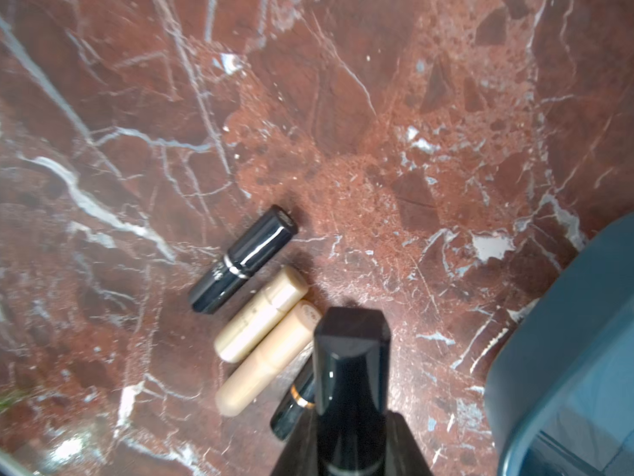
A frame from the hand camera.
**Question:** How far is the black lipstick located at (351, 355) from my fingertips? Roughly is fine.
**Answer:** 4 centimetres, roughly.

